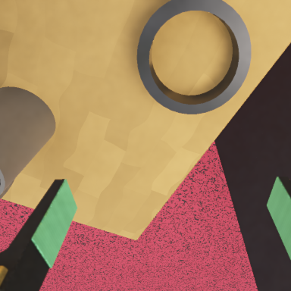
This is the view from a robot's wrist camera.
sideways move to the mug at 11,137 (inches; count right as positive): -5.2
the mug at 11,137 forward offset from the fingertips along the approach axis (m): 0.070
